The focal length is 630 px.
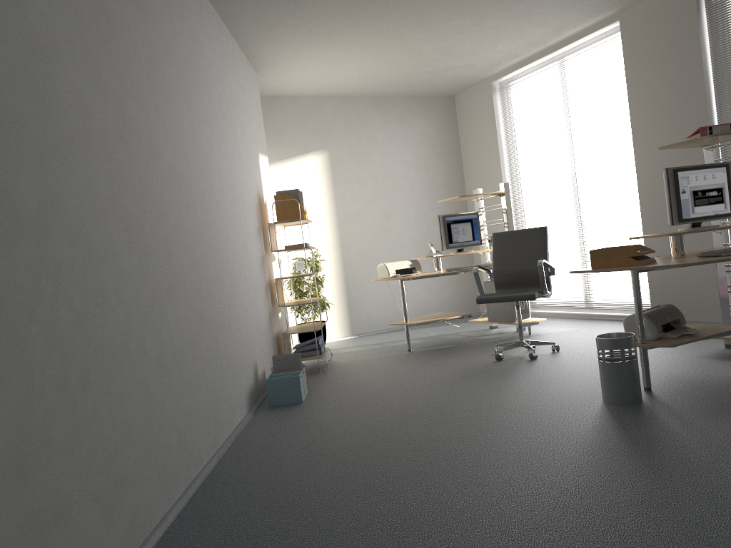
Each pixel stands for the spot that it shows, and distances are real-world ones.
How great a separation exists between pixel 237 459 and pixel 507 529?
5.44ft

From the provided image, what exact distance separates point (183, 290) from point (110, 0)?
1.36m

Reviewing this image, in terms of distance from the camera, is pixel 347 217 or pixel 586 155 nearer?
pixel 586 155

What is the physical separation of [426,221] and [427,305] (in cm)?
110

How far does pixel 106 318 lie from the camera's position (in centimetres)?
228

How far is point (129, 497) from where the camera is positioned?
2.28 metres

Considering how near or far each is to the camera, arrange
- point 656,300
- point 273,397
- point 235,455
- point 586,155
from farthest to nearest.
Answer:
1. point 586,155
2. point 656,300
3. point 273,397
4. point 235,455

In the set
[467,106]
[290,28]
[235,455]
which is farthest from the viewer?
[467,106]

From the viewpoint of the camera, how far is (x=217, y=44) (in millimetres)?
4766

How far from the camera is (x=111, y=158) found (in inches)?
98.5

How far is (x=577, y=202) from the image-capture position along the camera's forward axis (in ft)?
22.7

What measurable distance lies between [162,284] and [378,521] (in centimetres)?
143

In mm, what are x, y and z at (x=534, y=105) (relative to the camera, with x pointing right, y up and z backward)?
(2000, 2000, -7500)

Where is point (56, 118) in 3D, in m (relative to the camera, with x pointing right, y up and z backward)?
(-1.02, 0.51, -2.08)

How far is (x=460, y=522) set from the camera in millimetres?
2254

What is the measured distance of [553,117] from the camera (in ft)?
23.2

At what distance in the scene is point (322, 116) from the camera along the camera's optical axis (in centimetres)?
774

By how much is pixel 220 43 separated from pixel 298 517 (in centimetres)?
376

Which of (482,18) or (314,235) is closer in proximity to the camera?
(482,18)

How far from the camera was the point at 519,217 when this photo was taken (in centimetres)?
793

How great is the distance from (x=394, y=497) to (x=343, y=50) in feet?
15.5

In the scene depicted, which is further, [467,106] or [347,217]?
[467,106]

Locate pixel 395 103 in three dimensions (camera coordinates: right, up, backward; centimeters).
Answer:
(39, 221, -819)
